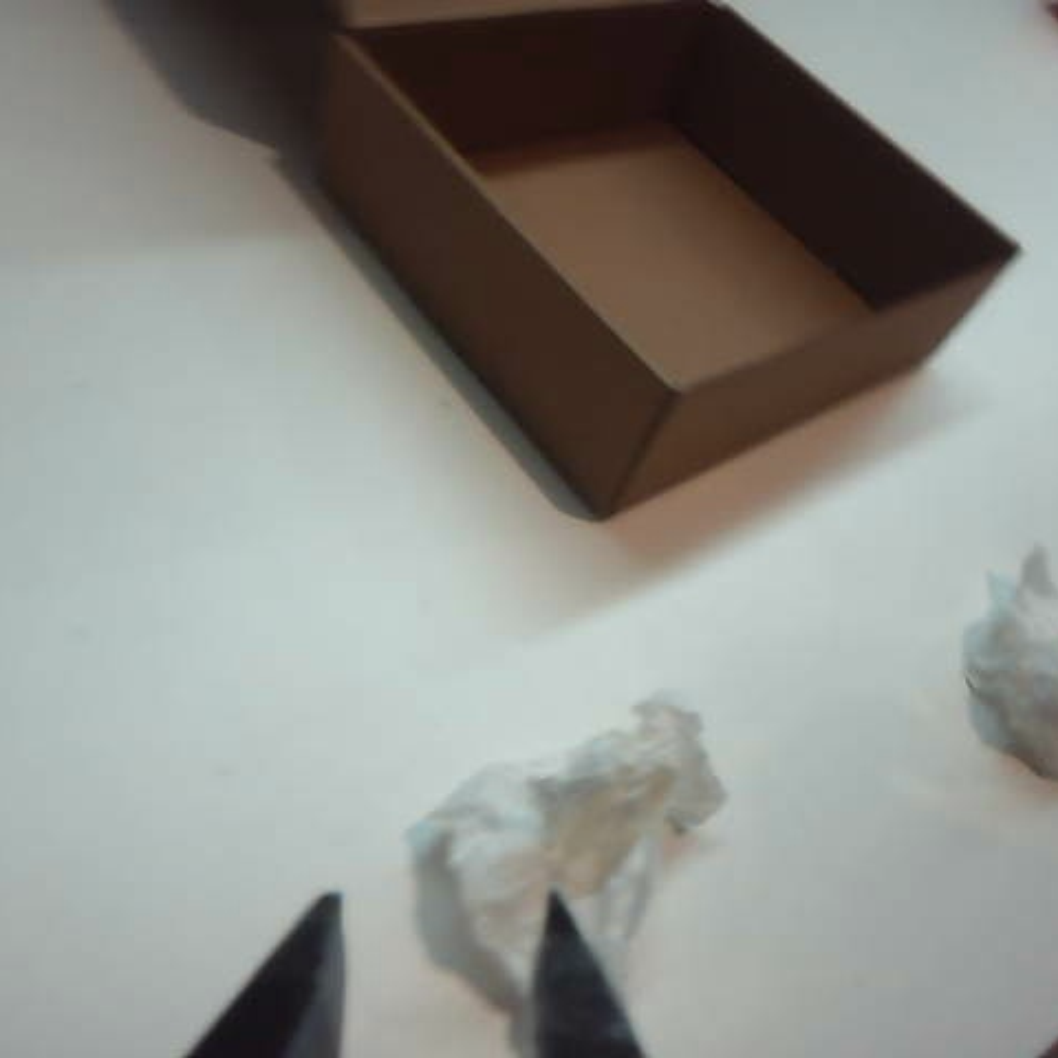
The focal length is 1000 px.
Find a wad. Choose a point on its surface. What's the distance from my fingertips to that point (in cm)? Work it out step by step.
Where the fingertips would meet: pixel (443, 932), depth ≈ 9.5 cm
Wad: pixel (578, 827), depth ≈ 23.7 cm
Ahead = object depth − fingertip depth = 23.7 − 9.5 = 14.2 cm
Right of the fingertips ≈ 1.8 cm
Down from the fingertips ≈ 3.2 cm
Straight-line distance = √(ahead² + right² + down²) = √(14.2² + 1.8² + 3.2²) = 14.7 cm
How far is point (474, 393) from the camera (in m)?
0.347
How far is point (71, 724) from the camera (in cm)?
24.1
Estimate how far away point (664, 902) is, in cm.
25.8
